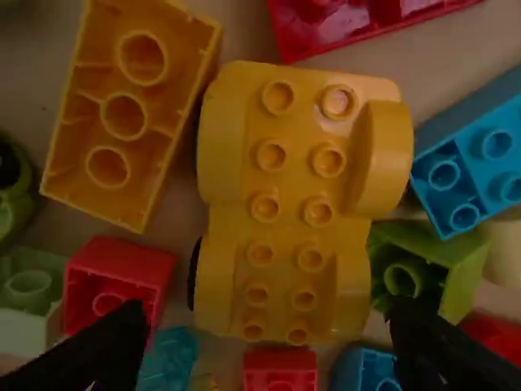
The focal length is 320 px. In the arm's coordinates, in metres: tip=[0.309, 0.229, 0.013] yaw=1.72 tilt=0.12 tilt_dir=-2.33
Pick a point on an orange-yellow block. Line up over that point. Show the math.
Orange-yellow block: pixel (131, 110)
Going straight down, the gripper lands at: (270, 297)
Error right in the picture ≈ -0.041 m
Error up in the picture ≈ 0.058 m
Picture right, in the arm's axes = (cos(yaw), sin(yaw)) = (cos(1.72), sin(1.72)) = (-0.149, 0.989)
Picture up, in the arm's axes = (-sin(yaw), cos(yaw)) = (-0.989, -0.149)
Move = error right × picture right + error up × picture up = -0.041 × (-0.149, 0.989) + 0.058 × (-0.989, -0.149) = (-0.051, -0.049) m
Target = tip + move = (0.309, 0.229) + (-0.051, -0.049) = (0.258, 0.180) m
Distance to move = √((-0.051)² + (-0.049)²) = 0.071 m
Already lined up (within 0.02 m)? 0.071 ≥ 0.02, so no
